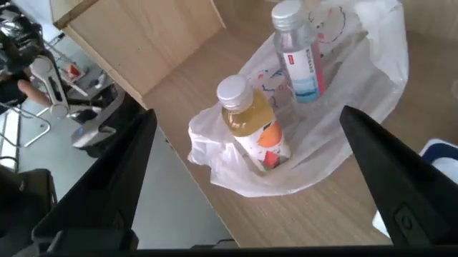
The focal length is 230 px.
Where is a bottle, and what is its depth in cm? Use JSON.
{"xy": [248, 116], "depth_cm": 28.5}
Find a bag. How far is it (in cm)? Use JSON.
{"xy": [360, 25], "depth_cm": 38.4}
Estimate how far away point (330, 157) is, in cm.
31.8
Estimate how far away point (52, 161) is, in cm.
208.7
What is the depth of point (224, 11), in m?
0.665
